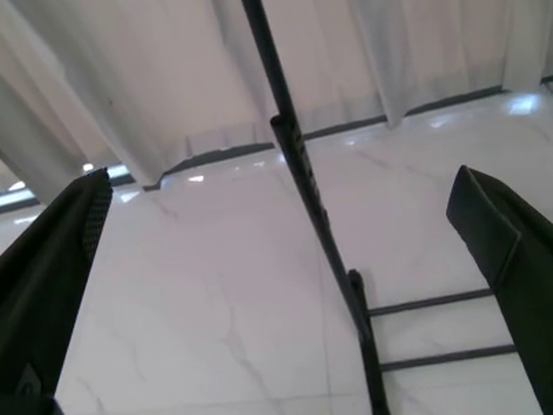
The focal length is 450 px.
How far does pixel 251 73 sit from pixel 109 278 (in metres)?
0.84

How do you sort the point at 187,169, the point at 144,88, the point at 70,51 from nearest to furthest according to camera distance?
the point at 70,51 < the point at 144,88 < the point at 187,169

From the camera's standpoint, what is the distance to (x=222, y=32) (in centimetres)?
133.8

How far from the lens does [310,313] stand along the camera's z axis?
4.021ft

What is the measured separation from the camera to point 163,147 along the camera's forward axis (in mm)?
1668

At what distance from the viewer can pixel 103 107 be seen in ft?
4.67

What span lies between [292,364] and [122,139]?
936mm

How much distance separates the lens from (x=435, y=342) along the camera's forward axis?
1.09m

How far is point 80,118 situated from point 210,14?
23.92 inches

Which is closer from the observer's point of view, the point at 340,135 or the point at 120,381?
the point at 120,381

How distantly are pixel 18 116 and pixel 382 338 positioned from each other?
1.39 m

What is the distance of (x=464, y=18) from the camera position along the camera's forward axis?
4.509ft

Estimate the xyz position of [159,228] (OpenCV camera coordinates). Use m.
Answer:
(-0.418, 0.075, 1.575)

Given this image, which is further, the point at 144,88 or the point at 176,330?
the point at 144,88

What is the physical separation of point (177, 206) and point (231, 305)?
1.576 feet

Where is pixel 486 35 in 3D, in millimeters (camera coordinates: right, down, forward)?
(645, -533, 1407)

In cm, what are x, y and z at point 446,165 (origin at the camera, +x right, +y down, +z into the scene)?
(52.0, -13.0, 141.0)

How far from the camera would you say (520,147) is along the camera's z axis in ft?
4.52

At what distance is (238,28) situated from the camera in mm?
1332

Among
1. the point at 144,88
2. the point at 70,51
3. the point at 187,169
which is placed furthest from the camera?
the point at 187,169

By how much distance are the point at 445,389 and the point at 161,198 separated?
112.0 centimetres

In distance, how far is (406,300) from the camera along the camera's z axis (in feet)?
3.86

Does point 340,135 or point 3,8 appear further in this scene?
point 340,135
